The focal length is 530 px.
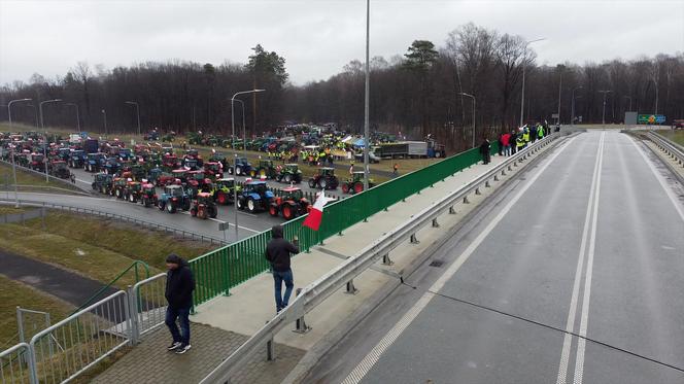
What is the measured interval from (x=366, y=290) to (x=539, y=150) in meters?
28.8

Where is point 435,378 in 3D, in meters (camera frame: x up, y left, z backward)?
(-2.38, -1.19, -6.75)

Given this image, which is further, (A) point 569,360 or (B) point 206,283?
(B) point 206,283

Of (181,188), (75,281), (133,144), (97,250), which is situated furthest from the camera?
(133,144)

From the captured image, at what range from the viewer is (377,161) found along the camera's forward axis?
2312 inches

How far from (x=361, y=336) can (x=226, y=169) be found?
160 feet

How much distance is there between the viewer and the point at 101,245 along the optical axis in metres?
32.8

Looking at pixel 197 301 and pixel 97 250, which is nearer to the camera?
pixel 197 301

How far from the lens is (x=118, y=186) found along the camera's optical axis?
43.3 meters

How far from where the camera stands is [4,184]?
52219 mm

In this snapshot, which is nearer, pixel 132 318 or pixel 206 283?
pixel 132 318

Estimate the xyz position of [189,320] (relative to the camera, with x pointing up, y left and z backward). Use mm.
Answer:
(-1882, 2236, -7723)

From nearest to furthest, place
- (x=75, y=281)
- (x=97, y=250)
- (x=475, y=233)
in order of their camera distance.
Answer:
(x=475, y=233) < (x=75, y=281) < (x=97, y=250)

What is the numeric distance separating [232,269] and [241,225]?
71.5 feet

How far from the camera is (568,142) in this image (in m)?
45.5

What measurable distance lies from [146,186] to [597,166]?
3061 cm

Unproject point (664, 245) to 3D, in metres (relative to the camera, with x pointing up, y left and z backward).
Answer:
(-1.28, -7.69, -12.59)

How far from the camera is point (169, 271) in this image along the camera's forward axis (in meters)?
7.57

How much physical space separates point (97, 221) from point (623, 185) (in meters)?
31.6

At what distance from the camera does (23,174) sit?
60.1 metres

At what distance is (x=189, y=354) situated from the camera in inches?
286

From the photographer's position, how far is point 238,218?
33094 mm

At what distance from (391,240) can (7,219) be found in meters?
38.8
